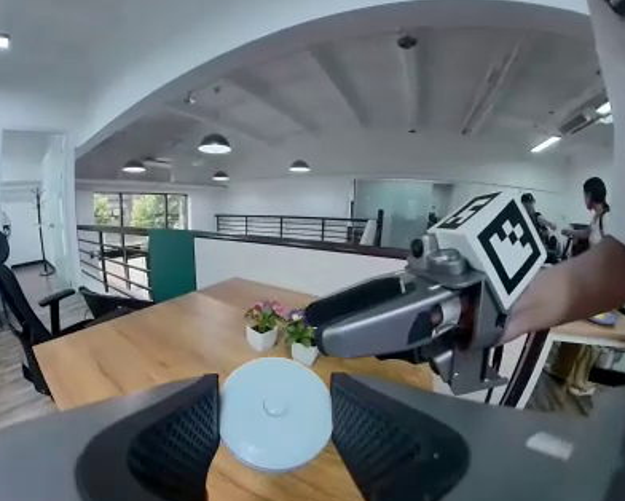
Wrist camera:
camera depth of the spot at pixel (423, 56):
3068 mm
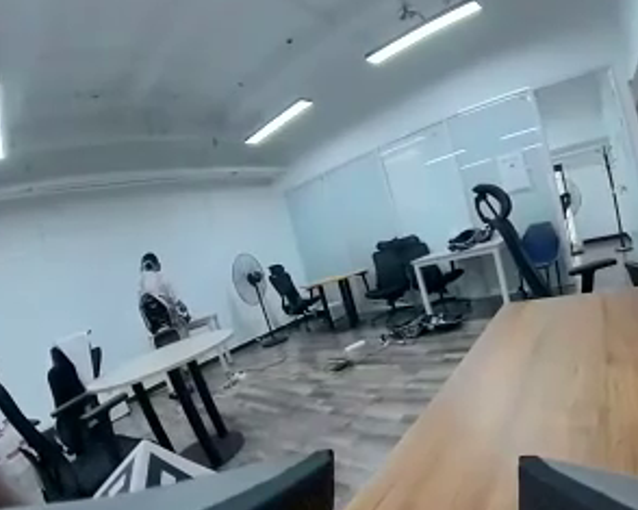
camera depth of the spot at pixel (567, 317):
552 mm
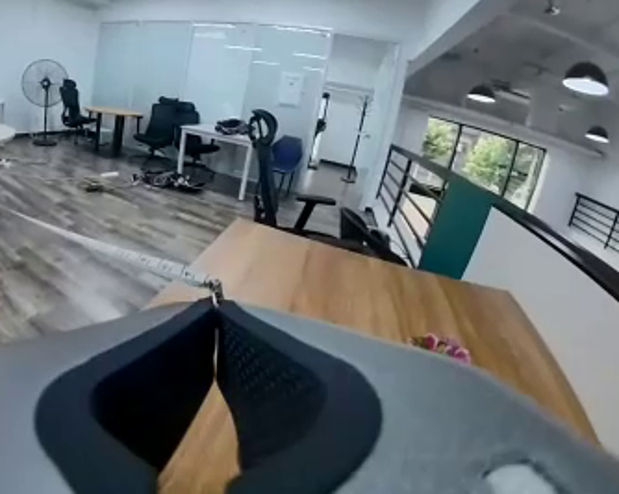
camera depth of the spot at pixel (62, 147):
2993 mm
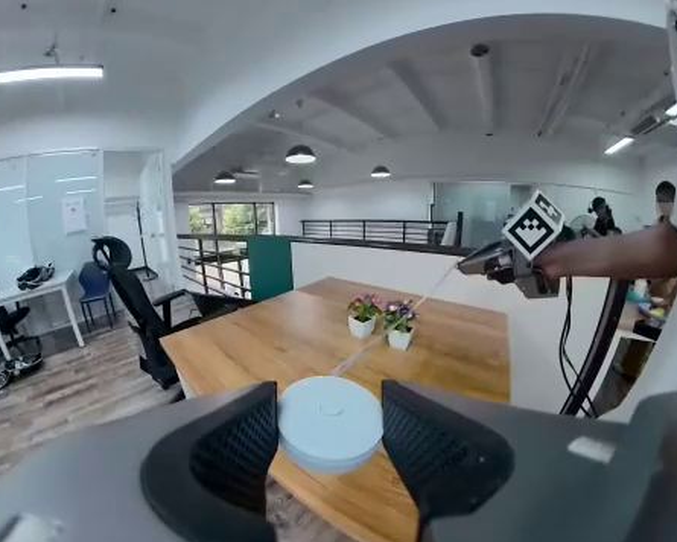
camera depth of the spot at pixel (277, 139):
5673 mm
